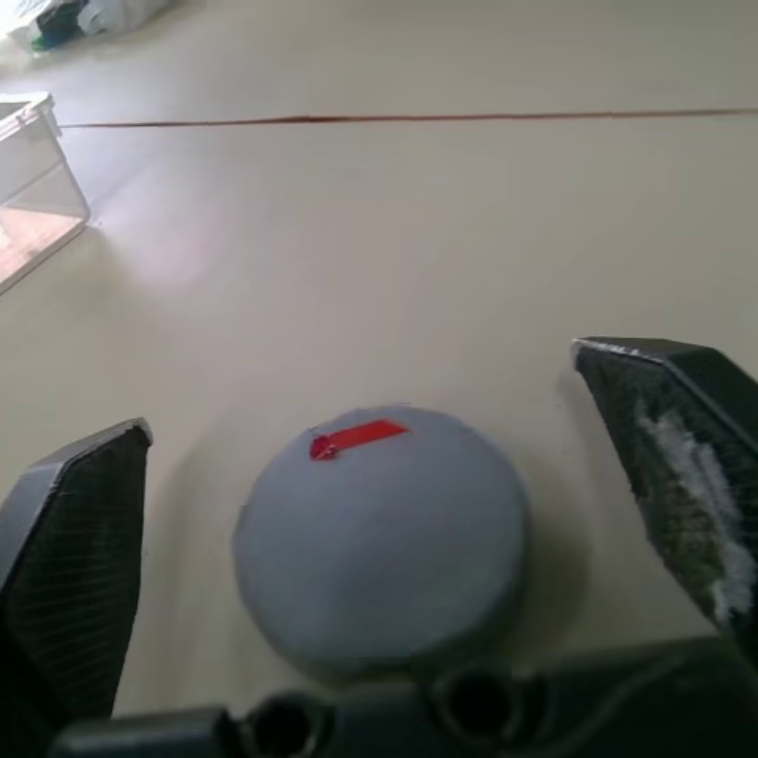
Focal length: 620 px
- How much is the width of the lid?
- Around 43 millimetres
